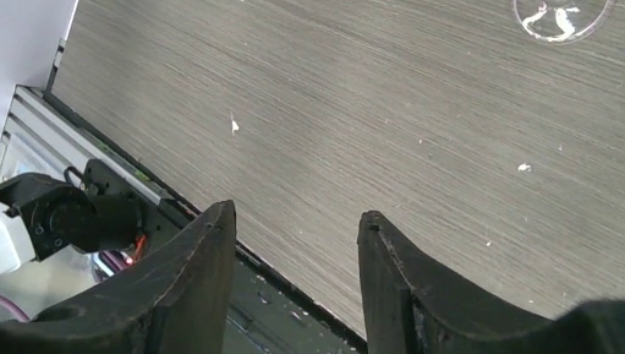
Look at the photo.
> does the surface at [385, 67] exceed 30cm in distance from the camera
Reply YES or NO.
YES
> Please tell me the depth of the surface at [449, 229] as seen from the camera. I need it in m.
about 0.418m
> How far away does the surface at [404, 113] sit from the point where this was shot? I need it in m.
about 0.437m
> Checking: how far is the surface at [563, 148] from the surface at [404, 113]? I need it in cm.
about 12.4cm
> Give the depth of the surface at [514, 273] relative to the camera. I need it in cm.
about 39.2cm
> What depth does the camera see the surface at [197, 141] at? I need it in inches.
about 22.2in
